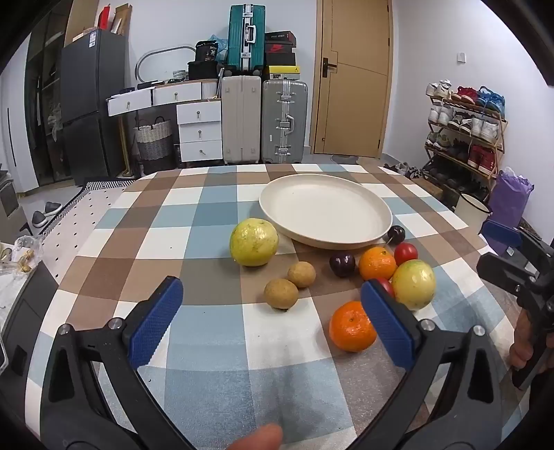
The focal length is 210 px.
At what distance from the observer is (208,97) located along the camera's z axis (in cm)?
138.0

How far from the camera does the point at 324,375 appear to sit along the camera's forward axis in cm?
12.5

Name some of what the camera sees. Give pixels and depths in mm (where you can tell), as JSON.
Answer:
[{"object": "fridge", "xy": [90, 104]}, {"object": "door", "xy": [353, 76], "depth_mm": 1766}, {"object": "table", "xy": [208, 381], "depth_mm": 117}, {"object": "empty cream plate", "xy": [325, 208], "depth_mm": 329}, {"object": "shoe rack", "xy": [464, 128]}]

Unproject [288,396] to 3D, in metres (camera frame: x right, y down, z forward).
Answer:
(0.013, 0.128, 0.111)

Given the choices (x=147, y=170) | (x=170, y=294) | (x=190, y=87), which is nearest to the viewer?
(x=170, y=294)

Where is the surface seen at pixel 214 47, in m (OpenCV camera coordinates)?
(-0.425, -1.281, 1.191)

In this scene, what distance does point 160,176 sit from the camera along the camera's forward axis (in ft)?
1.427

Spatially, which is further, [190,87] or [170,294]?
[190,87]

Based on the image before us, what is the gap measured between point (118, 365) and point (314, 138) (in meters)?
2.322

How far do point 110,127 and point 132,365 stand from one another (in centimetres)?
202.2

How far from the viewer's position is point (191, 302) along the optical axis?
180 mm

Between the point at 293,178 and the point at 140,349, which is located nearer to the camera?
the point at 140,349

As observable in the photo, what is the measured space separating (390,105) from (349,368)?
105.25 inches

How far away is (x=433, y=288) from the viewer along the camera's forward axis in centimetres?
14.5

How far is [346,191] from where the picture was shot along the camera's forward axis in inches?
14.44

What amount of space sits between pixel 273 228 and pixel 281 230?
36 millimetres

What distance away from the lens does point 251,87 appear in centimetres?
135.0

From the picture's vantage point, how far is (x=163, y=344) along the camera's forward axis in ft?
0.452
